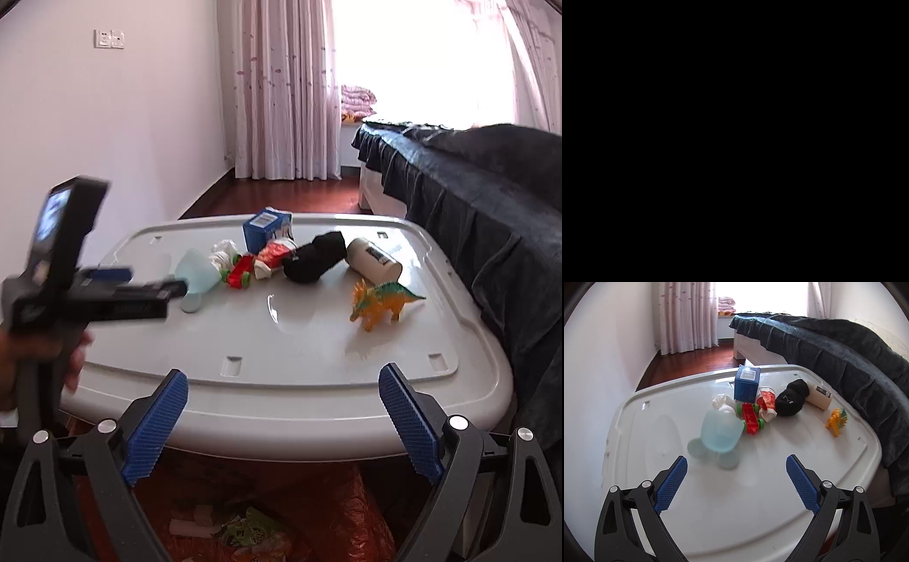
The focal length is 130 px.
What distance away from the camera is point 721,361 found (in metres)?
1.304

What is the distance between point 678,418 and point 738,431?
0.421 feet

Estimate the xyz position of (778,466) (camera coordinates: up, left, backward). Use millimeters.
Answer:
(-67, -62, -186)

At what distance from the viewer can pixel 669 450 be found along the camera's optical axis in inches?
7.58

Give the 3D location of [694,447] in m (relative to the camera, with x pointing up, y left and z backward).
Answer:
(-0.040, 0.068, -0.201)

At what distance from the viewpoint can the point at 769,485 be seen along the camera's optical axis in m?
0.166

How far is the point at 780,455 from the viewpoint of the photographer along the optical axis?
0.199 meters

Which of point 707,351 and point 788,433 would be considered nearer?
point 788,433

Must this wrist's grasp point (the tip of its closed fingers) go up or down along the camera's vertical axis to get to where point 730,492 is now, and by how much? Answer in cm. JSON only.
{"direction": "down", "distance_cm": 5.9}

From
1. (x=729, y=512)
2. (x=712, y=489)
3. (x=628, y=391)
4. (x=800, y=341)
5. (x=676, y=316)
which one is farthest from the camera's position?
(x=676, y=316)

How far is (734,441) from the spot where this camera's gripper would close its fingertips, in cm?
5.8

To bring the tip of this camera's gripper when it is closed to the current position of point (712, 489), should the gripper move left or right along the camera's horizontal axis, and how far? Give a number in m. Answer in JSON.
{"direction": "left", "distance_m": 0.034}

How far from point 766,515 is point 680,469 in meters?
0.124

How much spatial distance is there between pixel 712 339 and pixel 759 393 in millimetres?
1751

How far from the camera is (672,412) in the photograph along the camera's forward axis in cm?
25.0

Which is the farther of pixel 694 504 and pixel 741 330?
pixel 741 330

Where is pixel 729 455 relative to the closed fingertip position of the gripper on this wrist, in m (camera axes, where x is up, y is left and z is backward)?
(-0.016, 0.012, -0.066)

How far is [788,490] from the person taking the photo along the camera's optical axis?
159 mm

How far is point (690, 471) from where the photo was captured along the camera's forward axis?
0.569ft

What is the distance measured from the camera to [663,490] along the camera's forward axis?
64mm

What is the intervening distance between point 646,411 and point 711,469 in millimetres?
201

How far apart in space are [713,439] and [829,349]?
477 mm

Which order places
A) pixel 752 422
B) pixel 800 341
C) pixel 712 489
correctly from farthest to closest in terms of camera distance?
1. pixel 800 341
2. pixel 752 422
3. pixel 712 489

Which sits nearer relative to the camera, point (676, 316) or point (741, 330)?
point (741, 330)

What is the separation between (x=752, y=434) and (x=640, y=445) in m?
0.204

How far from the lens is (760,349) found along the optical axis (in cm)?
81.9

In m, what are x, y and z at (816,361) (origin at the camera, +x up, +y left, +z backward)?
(0.228, -0.298, -0.399)
